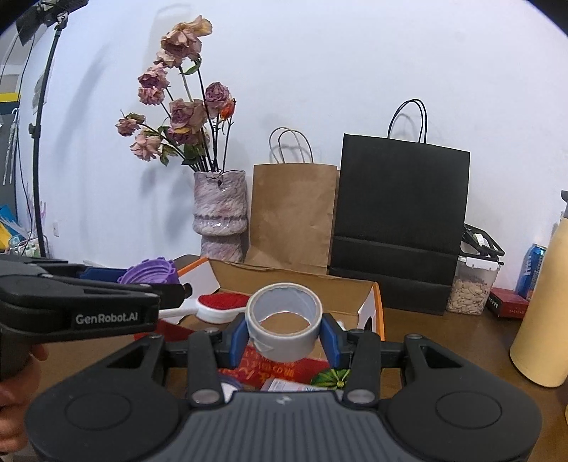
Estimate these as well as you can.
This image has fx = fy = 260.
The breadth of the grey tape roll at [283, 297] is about 4 centimetres.
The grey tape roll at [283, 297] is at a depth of 16 centimetres.
